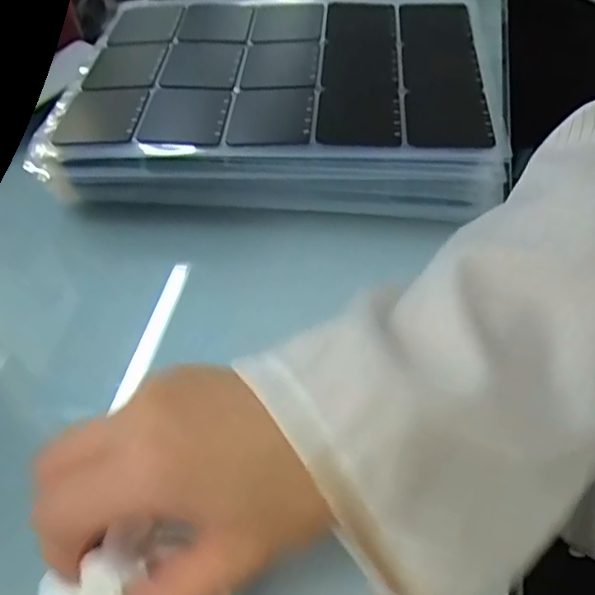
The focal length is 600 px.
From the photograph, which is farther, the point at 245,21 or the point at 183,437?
the point at 245,21

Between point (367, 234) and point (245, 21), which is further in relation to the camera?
point (245, 21)

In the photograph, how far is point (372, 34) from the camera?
430mm

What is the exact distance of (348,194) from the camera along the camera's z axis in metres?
0.354

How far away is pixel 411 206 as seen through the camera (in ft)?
1.165

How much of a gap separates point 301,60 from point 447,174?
14.3 centimetres

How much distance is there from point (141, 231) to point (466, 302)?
0.804 ft

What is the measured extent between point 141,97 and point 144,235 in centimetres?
8.7

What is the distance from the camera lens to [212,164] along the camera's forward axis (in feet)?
1.176

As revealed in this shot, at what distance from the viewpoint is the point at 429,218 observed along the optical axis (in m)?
0.360

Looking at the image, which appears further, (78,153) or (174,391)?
(78,153)

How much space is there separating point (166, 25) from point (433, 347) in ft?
1.144

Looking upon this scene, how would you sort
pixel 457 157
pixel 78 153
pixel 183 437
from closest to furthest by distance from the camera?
1. pixel 183 437
2. pixel 457 157
3. pixel 78 153

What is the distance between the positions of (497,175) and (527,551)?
0.200 metres

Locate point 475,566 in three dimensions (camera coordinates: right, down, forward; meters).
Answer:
(0.063, 0.096, 0.211)

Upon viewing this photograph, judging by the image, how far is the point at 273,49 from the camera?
0.418 m

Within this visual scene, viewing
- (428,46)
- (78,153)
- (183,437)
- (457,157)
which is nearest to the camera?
(183,437)

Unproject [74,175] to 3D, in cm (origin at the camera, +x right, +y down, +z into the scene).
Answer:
(-13.8, -7.6, 37.6)

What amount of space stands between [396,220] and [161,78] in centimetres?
18.2

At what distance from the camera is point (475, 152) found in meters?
0.335

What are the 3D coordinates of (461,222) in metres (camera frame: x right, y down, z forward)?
(0.098, -0.045, 0.358)

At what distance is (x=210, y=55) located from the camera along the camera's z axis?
419mm

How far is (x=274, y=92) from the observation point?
1.272 ft
